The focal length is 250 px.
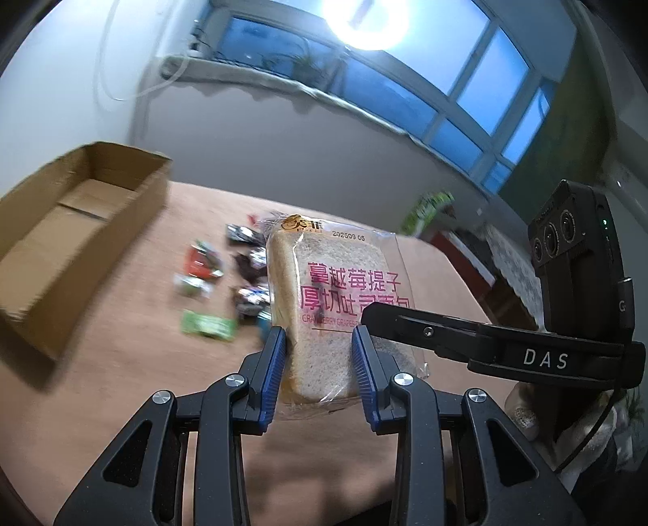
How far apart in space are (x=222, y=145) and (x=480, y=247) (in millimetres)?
1270

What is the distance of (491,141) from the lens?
5.314ft

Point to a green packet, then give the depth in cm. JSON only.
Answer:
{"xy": [206, 323], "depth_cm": 20.6}

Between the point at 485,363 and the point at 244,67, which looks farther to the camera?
the point at 244,67

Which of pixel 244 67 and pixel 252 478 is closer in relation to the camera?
pixel 252 478

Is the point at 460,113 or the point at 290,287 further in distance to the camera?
the point at 460,113

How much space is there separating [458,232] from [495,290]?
0.45 metres

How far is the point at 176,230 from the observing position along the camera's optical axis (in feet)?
0.90

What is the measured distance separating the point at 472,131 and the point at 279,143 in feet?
5.85

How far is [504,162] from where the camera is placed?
1.66 metres

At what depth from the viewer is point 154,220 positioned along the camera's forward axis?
0.877ft

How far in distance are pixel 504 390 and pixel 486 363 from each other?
388mm

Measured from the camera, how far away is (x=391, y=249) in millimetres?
166

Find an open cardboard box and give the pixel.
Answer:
(68,239)

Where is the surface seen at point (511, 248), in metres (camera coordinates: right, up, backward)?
(1.031, 0.110, -1.045)

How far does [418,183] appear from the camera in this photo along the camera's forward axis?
0.96 meters

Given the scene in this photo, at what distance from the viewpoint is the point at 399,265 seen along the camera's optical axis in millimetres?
160

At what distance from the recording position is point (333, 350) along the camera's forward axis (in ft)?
0.38

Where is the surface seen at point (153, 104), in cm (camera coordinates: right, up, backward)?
(-51.5, 51.1, -52.0)
